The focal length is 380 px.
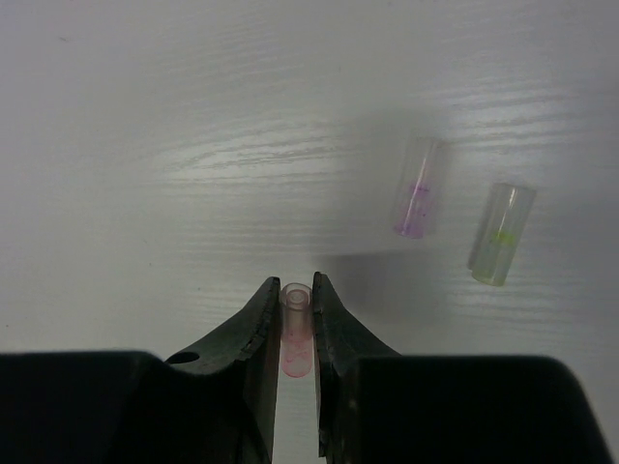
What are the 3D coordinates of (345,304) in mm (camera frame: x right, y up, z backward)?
(15, -31, -171)

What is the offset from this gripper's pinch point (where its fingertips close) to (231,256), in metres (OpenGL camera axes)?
(-0.032, 0.009, -0.031)

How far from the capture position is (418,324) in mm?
164

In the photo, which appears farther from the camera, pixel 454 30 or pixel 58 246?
pixel 58 246

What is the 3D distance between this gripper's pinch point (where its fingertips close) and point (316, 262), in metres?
0.024

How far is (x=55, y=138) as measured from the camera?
0.630ft

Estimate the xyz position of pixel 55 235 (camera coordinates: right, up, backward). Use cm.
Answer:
(-13.8, 0.0, -20.4)

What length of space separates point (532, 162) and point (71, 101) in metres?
0.209

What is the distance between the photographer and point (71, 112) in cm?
18.7

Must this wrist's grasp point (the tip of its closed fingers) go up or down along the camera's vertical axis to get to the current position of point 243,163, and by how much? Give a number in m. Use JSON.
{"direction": "up", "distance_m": 0.051}

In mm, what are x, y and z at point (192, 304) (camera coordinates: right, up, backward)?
(-59, -35, -191)

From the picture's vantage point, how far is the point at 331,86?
15.4 cm

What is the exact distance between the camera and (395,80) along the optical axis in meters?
0.148

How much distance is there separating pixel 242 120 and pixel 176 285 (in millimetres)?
88

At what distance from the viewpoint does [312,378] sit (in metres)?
0.182

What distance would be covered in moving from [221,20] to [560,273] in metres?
0.171

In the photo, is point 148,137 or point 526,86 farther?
point 148,137

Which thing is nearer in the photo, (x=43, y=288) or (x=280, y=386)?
(x=280, y=386)

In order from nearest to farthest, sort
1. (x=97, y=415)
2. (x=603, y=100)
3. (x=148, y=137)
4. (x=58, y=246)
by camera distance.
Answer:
(x=97, y=415)
(x=603, y=100)
(x=148, y=137)
(x=58, y=246)

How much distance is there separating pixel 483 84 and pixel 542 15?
0.028 metres

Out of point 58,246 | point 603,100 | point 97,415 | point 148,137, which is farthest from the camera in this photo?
point 58,246

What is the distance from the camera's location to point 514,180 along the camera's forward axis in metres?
0.144

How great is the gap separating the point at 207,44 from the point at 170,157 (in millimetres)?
52

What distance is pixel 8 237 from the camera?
21.3 cm

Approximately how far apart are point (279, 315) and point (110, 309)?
0.420 ft

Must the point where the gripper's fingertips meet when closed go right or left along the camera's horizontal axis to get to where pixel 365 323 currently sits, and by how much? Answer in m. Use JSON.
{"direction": "right", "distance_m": 0.029}

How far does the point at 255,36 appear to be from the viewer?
15.7 cm
